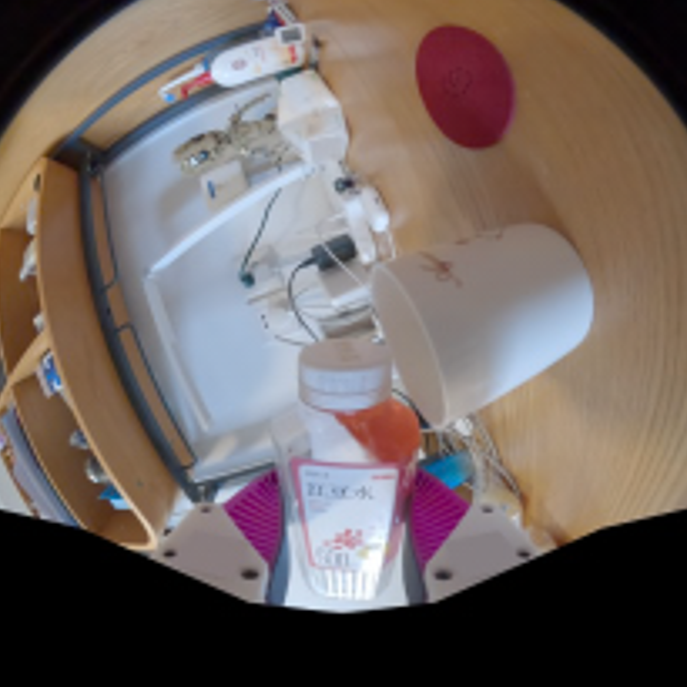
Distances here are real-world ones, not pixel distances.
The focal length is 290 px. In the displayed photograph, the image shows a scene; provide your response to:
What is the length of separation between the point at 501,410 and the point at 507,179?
19.0 cm

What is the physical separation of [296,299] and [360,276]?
0.153 metres

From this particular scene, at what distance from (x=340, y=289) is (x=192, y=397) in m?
0.297

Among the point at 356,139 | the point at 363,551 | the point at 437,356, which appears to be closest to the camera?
the point at 437,356

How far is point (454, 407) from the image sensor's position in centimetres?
9.7

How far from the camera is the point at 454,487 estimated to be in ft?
1.064

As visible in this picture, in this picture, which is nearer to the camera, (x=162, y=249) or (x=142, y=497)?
(x=142, y=497)

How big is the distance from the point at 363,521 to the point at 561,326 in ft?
0.370

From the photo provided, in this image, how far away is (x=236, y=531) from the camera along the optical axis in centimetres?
8.2

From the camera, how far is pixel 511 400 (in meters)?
0.205

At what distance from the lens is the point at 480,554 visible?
6.5 centimetres

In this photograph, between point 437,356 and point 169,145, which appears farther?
point 169,145

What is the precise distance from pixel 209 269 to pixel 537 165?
0.551 m

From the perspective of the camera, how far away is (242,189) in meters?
0.451

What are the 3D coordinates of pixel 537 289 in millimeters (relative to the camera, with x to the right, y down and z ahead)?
(74, -21, 92)

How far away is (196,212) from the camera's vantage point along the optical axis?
0.490 m

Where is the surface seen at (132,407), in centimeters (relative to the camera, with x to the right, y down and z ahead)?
(-38.2, 11.4, 41.8)

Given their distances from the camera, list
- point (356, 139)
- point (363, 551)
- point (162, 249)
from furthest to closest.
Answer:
1. point (162, 249)
2. point (356, 139)
3. point (363, 551)

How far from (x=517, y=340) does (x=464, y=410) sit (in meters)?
0.033

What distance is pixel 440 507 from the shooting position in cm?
10.1

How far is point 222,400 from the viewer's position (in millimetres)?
564

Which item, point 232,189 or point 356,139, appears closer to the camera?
point 356,139

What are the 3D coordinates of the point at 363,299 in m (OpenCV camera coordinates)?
(0.029, -0.063, 0.422)
